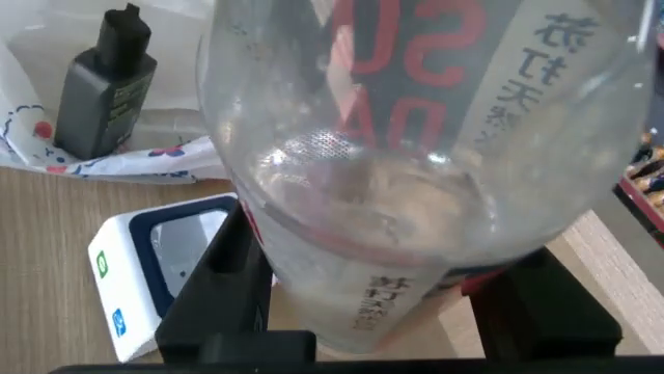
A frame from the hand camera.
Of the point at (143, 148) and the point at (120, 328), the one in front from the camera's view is the point at (120, 328).
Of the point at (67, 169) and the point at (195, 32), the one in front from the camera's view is the point at (67, 169).
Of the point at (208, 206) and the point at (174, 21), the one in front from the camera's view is the point at (208, 206).
